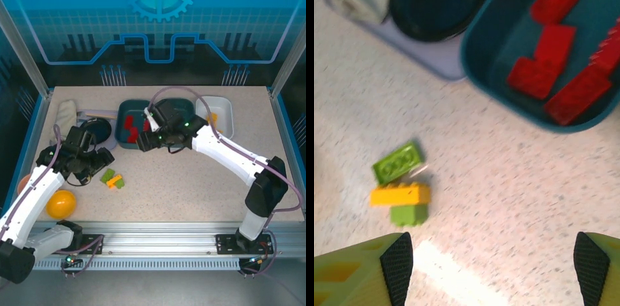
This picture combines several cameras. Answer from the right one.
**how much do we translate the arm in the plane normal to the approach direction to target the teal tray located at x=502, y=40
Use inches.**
0.5in right and 2.0in up.

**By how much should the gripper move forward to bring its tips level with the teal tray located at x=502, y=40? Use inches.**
~10.5in.

